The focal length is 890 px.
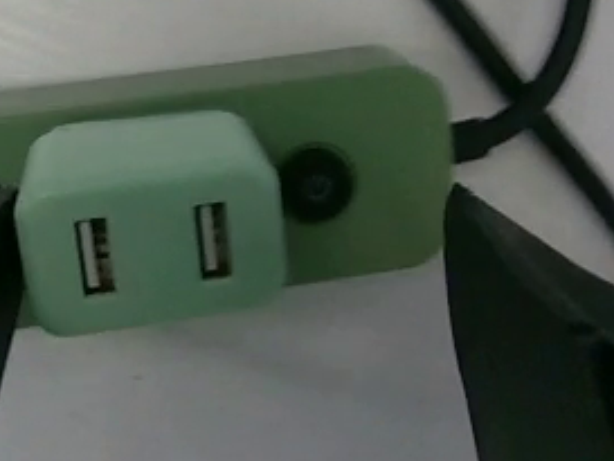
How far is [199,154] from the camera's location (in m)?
0.133

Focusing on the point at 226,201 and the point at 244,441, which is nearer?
the point at 226,201

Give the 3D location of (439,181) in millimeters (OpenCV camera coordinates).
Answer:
(28, -11, 190)

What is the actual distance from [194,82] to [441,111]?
2.08 inches

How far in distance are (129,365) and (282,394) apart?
3.8 centimetres

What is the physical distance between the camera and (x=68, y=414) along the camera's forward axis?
0.215 meters

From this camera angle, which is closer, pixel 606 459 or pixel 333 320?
pixel 606 459

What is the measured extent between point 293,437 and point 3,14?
0.123 metres

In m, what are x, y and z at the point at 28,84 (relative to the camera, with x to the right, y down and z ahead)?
(-0.064, -0.033, 0.197)

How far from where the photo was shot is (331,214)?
0.183m

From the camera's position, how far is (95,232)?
13.1cm

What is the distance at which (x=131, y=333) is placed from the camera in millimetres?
213

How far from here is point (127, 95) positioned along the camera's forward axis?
17.6 centimetres

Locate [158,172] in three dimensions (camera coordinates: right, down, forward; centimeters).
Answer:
(-2.2, -0.9, 13.0)

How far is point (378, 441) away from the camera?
231 mm

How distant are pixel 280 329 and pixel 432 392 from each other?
43 mm

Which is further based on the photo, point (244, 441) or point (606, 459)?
point (244, 441)

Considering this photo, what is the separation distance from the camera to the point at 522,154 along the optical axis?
0.223 meters

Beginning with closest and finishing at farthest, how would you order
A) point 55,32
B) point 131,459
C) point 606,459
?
point 606,459 < point 55,32 < point 131,459

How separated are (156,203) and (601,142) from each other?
13.7 centimetres

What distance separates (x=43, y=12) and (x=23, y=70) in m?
0.014

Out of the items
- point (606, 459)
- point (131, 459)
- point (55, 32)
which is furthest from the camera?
point (131, 459)

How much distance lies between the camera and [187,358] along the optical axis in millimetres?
217
